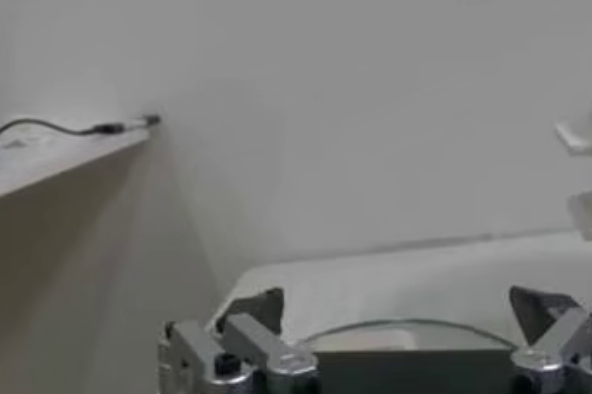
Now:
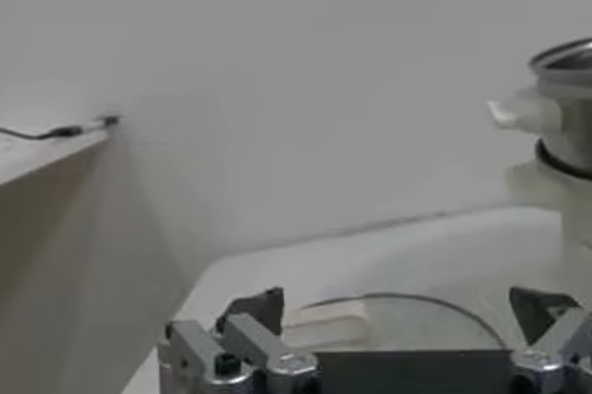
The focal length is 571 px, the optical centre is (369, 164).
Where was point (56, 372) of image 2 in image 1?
[81, 370]
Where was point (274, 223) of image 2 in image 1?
[310, 235]
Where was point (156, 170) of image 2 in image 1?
[195, 173]
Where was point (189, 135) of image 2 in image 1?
[230, 139]
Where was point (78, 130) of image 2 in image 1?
[120, 128]
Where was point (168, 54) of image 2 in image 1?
[215, 56]
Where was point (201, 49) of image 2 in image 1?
[248, 52]
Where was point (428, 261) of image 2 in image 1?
[471, 287]
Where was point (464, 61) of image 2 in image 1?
[519, 78]
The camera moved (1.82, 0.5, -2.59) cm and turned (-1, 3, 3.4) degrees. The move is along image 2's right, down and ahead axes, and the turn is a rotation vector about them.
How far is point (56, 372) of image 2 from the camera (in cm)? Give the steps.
In image 1: (81, 370)
Lens distortion: small
Corrected for the turn = (81, 370) rotated by (1, -3, -3.4) degrees = (57, 382)
Shift in y = 382 - 372 = 10 px
Pixels from centre = 382 - 164 = 218 px
Depth = (focal length × move down - pixels from centre × move ahead) / shift = (571 × 0.5 - 218 × (-2.59)) / 10 = (285.5 - (-564.62)) / 10 = 850.12 / 10 = 85.0 cm
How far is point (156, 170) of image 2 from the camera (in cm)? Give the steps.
In image 1: (195, 173)
Lens distortion: small
Corrected for the turn = (195, 173) rotated by (1, -3, -3.4) degrees = (162, 174)
Shift in x = 162 - 156 = 6 px, too small to triangulate
Depth by eye ≈ 77.2 cm
